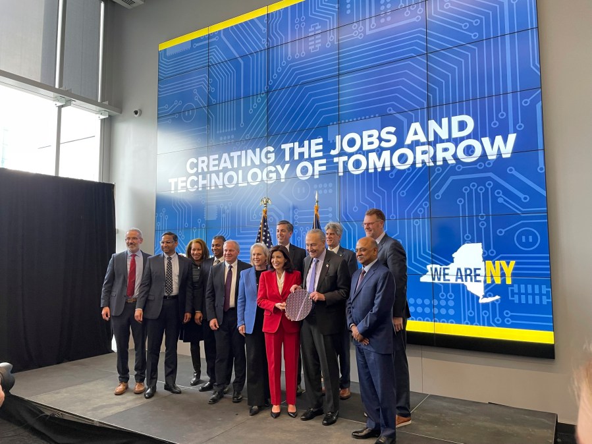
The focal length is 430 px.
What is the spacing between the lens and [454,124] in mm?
4547

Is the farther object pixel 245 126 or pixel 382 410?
pixel 245 126

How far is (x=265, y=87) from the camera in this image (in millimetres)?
6055

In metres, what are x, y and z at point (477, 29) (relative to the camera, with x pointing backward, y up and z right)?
(-4.50, 2.02, 1.90)

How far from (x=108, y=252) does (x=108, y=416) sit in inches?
147

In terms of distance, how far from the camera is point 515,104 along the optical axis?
4.23 metres

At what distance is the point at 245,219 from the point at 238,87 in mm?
1962

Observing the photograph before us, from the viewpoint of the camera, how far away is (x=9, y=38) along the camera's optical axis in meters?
6.22

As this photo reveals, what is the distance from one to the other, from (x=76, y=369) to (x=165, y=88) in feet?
14.7

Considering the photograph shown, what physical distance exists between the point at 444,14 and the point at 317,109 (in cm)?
178

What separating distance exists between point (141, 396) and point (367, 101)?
4.12m

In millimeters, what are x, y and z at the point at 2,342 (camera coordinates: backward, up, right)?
(-5516, -1559, -3789)

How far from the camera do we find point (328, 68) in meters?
5.47

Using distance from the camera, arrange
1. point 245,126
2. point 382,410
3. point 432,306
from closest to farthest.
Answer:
point 382,410, point 432,306, point 245,126

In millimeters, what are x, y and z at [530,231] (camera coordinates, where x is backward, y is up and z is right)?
(-4062, -91, 2228)

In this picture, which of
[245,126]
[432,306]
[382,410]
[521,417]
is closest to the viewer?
[382,410]

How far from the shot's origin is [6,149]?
20.3 feet

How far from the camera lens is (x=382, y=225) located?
3.69m

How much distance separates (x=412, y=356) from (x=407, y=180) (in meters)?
1.92

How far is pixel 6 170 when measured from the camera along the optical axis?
5.72 metres

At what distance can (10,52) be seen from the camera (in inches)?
245

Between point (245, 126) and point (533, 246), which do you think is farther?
point (245, 126)

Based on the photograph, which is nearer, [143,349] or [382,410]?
[382,410]
